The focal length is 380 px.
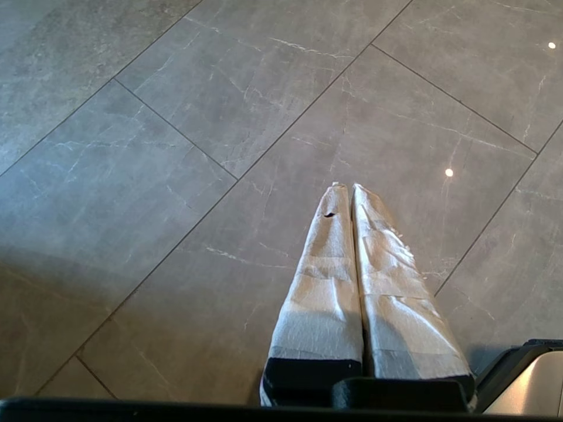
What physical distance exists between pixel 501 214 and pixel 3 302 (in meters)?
0.925

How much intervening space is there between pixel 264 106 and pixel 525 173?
1.758 ft

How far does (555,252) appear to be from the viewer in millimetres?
649

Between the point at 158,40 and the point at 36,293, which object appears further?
the point at 158,40

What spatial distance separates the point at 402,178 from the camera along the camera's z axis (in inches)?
28.43

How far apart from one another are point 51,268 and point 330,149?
56.9 cm

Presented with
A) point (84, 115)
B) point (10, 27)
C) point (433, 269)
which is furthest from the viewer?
point (10, 27)

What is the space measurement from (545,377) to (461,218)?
1.193 feet

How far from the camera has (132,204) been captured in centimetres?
75.3

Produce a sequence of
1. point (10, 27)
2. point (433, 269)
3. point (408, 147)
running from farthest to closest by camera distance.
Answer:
point (10, 27) → point (408, 147) → point (433, 269)

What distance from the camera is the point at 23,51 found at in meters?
0.903

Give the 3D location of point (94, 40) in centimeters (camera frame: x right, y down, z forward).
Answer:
(-42.0, -38.4, 89.5)

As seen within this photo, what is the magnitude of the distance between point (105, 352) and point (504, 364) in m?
0.618

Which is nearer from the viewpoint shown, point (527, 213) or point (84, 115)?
point (527, 213)

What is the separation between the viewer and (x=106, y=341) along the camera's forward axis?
2.226 feet

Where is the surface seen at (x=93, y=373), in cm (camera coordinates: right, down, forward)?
(-31.8, 27.6, 66.6)

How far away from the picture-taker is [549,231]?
66.3 cm

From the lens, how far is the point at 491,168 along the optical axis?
710 mm

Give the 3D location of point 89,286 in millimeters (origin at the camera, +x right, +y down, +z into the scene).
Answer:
(-346, 137, 713)

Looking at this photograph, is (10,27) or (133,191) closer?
(133,191)

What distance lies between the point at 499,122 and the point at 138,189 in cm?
73.2

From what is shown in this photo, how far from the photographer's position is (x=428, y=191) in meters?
0.709

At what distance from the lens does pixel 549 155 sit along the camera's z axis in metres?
0.708
